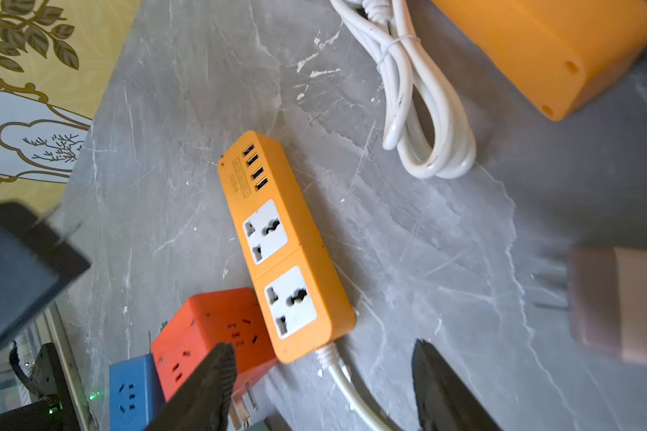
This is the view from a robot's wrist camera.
How much does the wrist need to advance for the fingertips to be even with the empty-socketed orange power strip seen at (306,307) (cm)? Digits only.
=> 7.7
What's the horizontal offset of the empty-socketed orange power strip seen at (306,307) from the tool tip in this view (cm)? Digits only. Positive means left.
=> 0.7
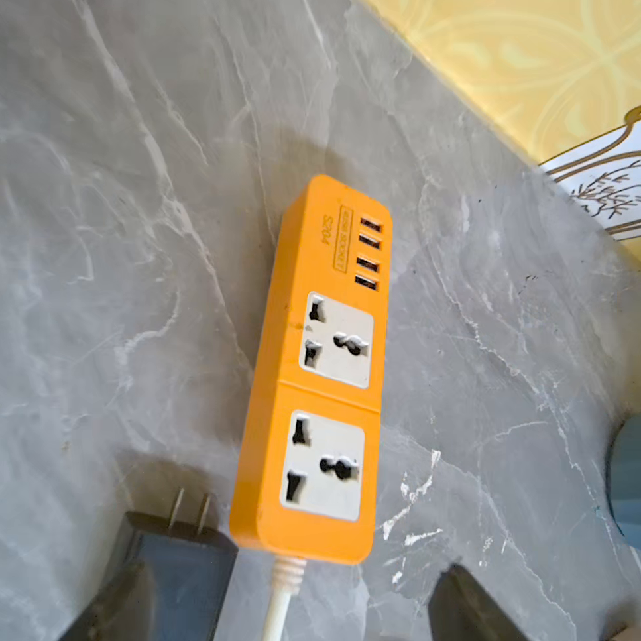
How much does the wrist need to advance for the fingertips to be even with the orange socket strip seen at (303,510) (cm)? Digits only.
=> 5.6
What's the horizontal offset of the black plug from the tool tip in this view (cm)? Digits only. Use signs: + is left.
=> 4.0
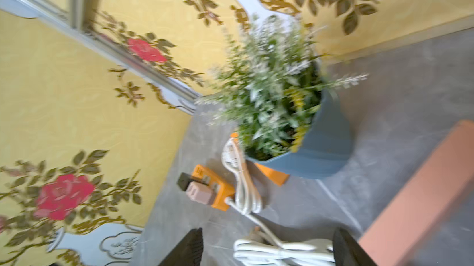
How much does the wrist need to advance for the fingertips to be even with the orange socket strip seen at (224,190) (cm)? Digits only.
=> 23.7
What's the horizontal offset of the orange socket strip seen at (224,190) from the tool tip in this view (cm)? Digits only. Use signs: + is left.
=> 8.0
